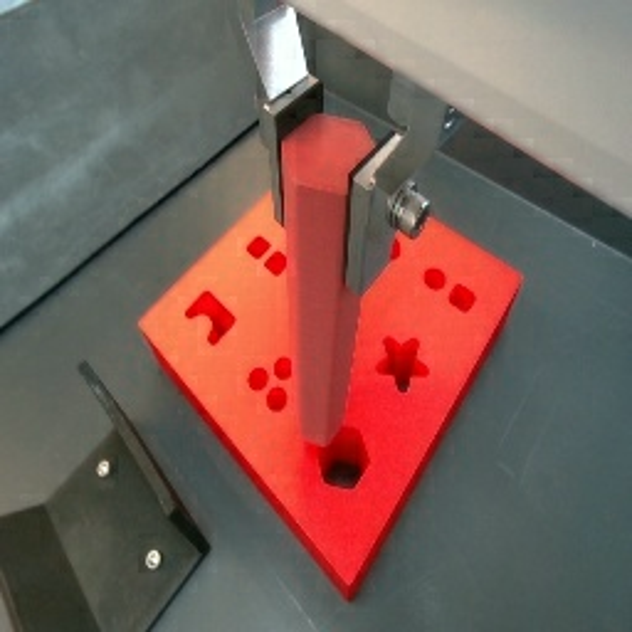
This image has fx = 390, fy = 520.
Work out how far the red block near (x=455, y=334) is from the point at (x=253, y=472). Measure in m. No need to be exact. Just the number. 0.17
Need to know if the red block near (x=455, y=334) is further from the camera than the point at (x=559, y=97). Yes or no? Yes.
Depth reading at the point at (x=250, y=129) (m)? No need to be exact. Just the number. 0.52
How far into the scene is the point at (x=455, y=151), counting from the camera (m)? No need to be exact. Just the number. 0.45
